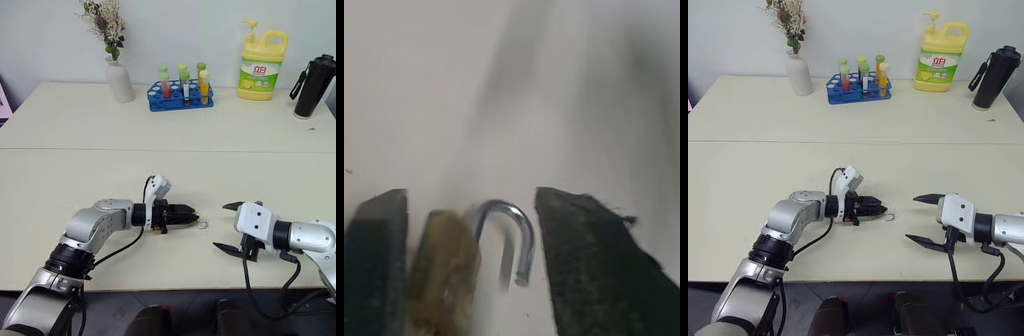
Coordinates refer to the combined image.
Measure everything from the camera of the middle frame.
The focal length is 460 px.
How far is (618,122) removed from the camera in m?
0.228

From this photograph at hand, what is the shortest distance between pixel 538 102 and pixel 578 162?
0.031m

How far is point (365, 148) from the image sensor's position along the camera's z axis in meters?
0.126

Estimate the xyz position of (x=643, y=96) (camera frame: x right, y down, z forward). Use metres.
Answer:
(0.069, -0.039, 0.260)

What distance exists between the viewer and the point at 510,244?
139mm

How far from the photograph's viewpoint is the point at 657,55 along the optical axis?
308 millimetres

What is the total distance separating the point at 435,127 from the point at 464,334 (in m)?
0.069

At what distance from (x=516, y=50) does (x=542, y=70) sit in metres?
0.015

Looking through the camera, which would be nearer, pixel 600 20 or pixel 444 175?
pixel 444 175

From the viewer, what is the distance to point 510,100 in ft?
0.603

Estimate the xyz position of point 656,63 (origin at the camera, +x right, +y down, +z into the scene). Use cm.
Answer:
(8.8, -6.5, 29.9)

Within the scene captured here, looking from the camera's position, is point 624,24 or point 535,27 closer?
point 535,27

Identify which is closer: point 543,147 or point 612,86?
point 543,147

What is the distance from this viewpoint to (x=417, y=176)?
133 millimetres

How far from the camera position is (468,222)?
133mm

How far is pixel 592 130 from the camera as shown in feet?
0.685

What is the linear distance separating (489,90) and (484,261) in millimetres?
75

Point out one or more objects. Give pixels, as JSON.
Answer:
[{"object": "thin silver shackle", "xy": [528, 249]}]
